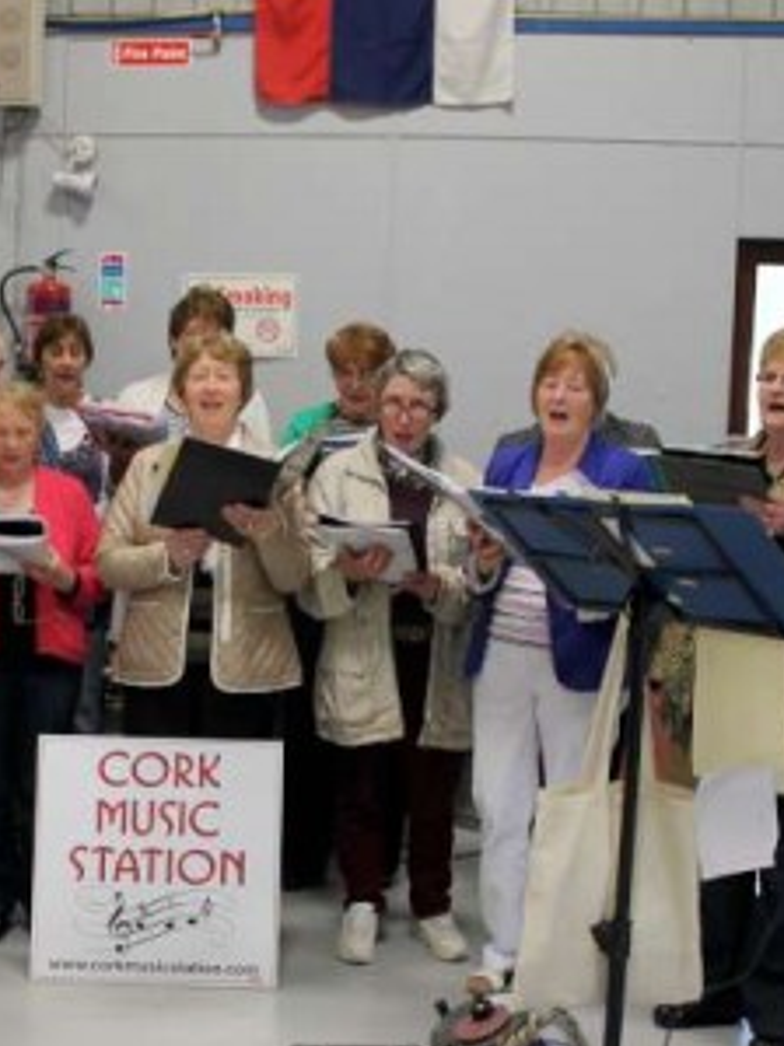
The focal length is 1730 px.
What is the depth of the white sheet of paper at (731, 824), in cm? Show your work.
Endpoints: (734, 768), (734, 876)
Physical size ≈ 18.9 cm
Size in the image = 876 − 768 = 108 px
Distance = focal length × physical size ÷ size in the image = 1730 × 18.9 ÷ 108 = 302.7 cm
